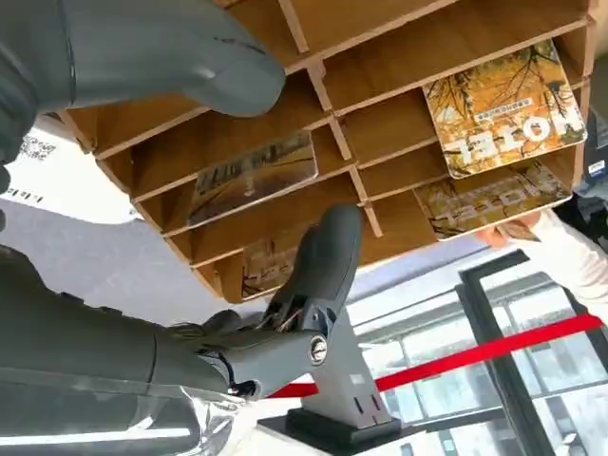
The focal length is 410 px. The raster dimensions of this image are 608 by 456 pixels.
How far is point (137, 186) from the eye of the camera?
0.398 ft

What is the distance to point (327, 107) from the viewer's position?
0.108m

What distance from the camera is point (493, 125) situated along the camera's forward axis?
10.5 cm

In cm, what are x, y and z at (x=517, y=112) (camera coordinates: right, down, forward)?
(5.3, -2.9, 10.4)

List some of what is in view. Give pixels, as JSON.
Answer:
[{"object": "card", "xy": [268, 267]}, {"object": "QR label", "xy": [35, 146]}]

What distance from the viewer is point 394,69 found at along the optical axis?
106mm

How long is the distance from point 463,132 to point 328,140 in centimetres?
3.7

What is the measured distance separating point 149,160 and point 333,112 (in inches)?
2.32

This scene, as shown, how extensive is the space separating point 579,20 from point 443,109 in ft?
0.110

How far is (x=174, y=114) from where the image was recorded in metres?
0.106

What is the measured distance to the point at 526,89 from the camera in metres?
0.104

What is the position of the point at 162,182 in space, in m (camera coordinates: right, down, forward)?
(-0.041, -0.013, 0.119)

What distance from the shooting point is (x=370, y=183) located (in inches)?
5.21

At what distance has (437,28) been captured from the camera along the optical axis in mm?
108
